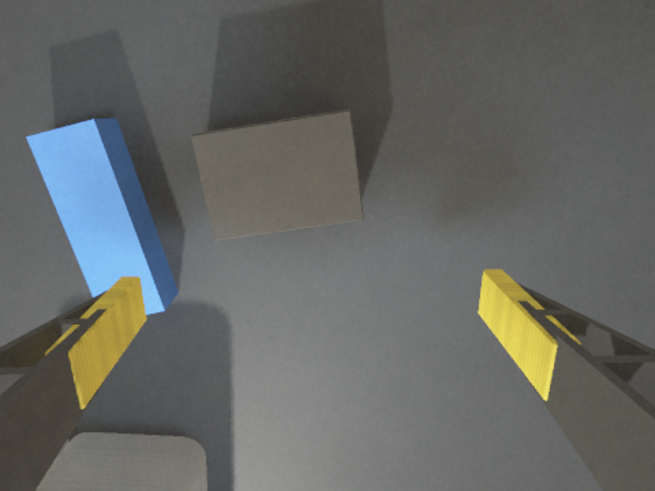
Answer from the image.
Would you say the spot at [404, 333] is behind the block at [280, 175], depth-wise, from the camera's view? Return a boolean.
true
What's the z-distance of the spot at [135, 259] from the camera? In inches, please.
about 7.3 inches
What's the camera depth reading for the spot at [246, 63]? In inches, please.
about 7.2 inches
